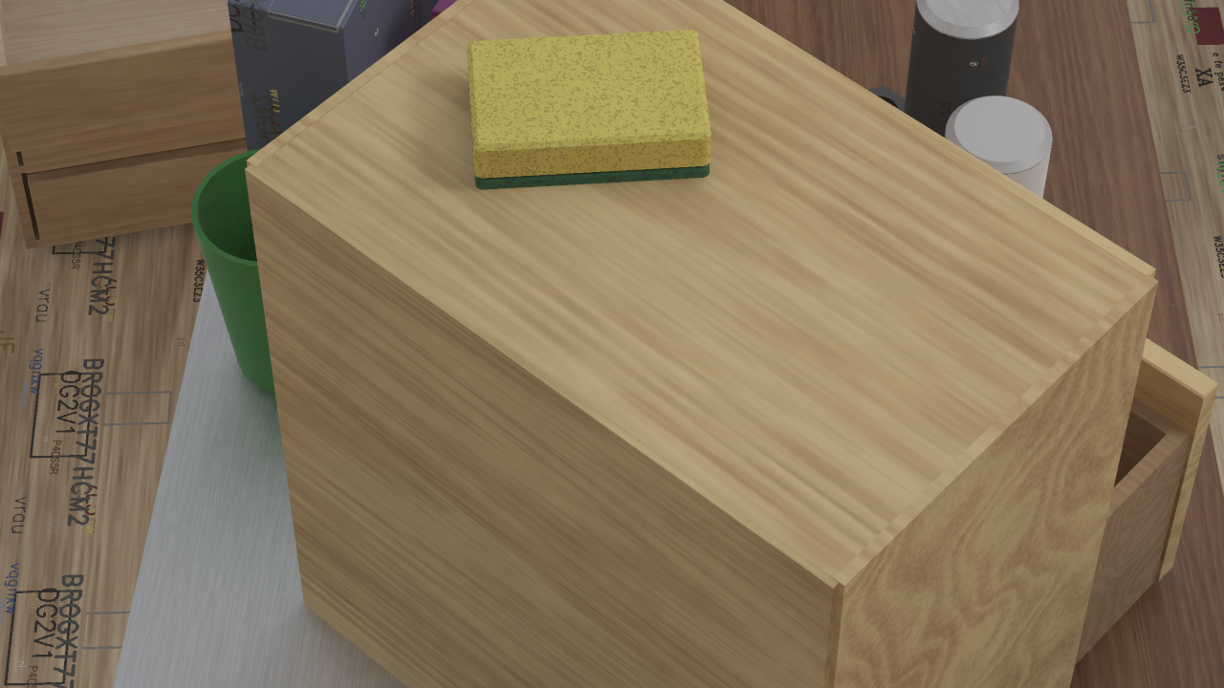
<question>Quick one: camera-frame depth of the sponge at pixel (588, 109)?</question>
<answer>123.3 centimeters</answer>
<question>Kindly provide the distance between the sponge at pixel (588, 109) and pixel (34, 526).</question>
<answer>141.8 centimeters</answer>
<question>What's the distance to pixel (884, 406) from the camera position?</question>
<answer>117.0 centimeters</answer>
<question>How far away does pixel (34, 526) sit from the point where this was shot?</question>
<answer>254.6 centimeters</answer>
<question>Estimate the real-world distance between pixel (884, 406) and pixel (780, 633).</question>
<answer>9.6 centimeters</answer>
